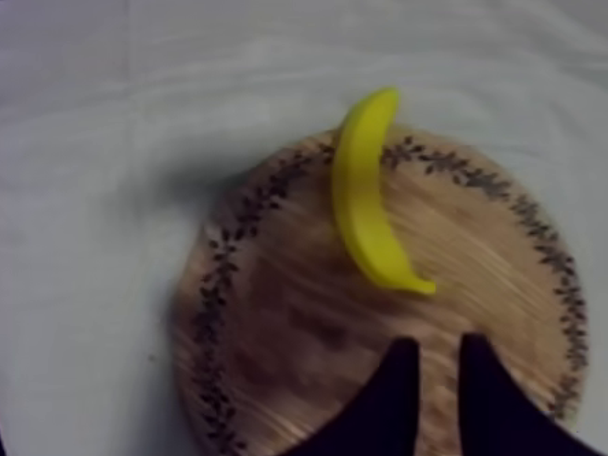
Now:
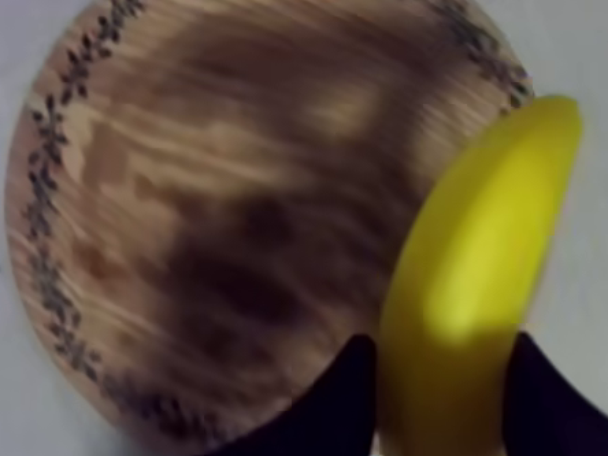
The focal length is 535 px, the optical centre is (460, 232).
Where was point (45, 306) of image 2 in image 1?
[204, 398]
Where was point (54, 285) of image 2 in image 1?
[214, 383]
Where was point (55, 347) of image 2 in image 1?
[207, 434]
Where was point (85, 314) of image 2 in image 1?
[239, 410]
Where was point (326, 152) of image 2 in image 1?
[435, 309]
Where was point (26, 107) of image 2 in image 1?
[202, 239]
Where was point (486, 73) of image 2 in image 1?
[545, 258]
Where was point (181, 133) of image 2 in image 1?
[330, 282]
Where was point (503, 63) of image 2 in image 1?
[557, 251]
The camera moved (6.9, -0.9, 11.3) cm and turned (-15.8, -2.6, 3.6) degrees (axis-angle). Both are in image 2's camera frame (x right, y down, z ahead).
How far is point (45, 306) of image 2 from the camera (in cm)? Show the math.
In image 1: (204, 398)
Lens distortion: too large to triangulate
Depth: about 21.3 cm
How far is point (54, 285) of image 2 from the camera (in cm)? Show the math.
In image 1: (214, 383)
Lens distortion: too large to triangulate
Depth: about 21.5 cm
